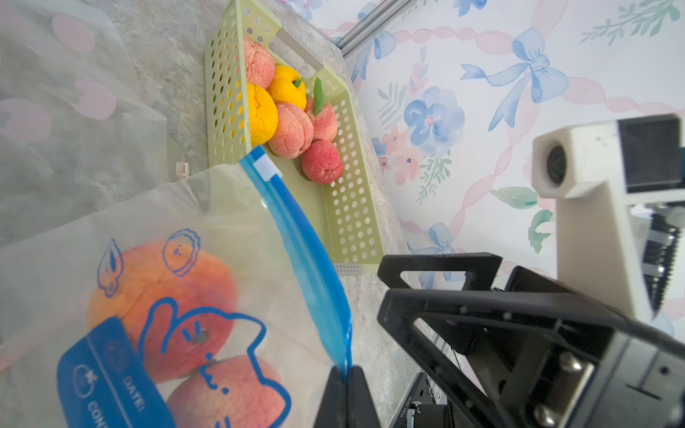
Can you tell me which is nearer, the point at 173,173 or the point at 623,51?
the point at 173,173

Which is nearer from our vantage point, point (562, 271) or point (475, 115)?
point (562, 271)

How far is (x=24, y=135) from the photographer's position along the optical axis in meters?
0.186

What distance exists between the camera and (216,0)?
389 mm

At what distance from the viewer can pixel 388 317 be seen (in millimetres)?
117

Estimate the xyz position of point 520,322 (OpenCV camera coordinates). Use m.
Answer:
(0.069, 0.039, 0.104)

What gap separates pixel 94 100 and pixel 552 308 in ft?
0.962

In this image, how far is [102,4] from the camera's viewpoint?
262 mm

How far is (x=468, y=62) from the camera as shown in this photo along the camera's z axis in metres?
0.622

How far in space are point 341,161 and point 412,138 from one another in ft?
1.096

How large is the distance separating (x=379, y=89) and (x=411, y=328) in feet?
2.343

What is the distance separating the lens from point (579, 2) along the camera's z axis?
0.518 meters

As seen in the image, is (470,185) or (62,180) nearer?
(62,180)

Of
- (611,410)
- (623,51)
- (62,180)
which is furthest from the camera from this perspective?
(623,51)

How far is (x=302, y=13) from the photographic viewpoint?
62.3cm

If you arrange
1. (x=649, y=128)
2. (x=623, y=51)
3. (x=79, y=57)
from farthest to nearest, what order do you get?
(x=623, y=51)
(x=79, y=57)
(x=649, y=128)

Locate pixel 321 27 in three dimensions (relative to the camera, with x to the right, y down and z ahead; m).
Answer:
(-0.049, -0.422, 0.678)

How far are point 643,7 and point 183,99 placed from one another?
750 millimetres

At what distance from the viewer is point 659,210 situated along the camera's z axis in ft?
0.361

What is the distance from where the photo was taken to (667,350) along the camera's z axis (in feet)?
0.273

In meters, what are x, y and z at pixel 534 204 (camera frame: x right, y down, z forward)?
(0.408, -0.018, 0.576)

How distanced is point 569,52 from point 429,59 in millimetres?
272

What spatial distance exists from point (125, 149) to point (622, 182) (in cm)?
31.4
